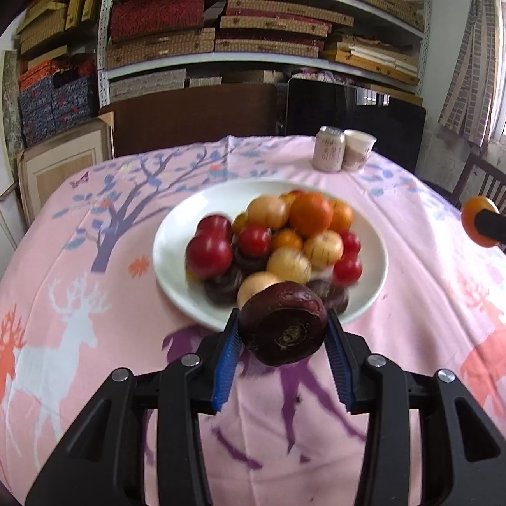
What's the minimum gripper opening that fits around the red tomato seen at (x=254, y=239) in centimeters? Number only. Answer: 3
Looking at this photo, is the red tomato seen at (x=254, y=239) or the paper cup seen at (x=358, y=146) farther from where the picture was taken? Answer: paper cup
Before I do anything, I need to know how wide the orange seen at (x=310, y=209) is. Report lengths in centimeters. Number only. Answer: 4
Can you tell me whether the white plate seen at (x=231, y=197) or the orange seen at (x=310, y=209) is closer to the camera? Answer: orange
